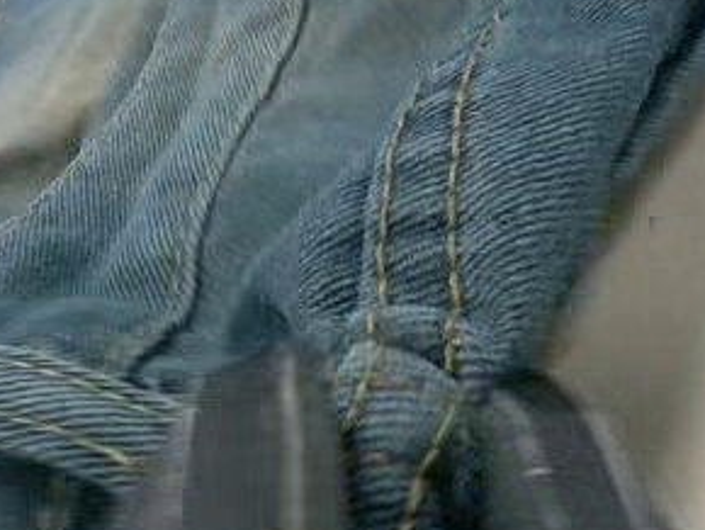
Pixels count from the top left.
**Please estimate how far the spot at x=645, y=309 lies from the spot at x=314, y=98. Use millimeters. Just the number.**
74

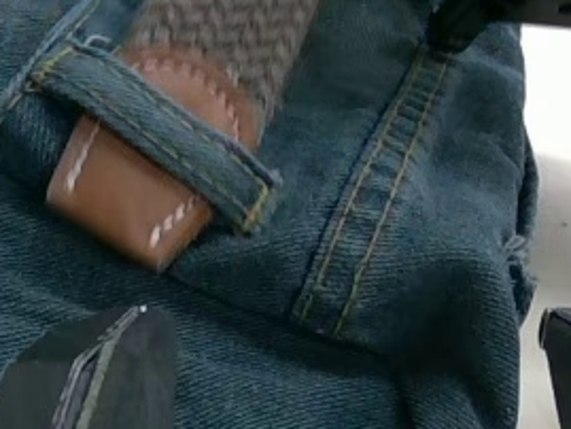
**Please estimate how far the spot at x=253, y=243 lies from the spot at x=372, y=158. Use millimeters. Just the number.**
41

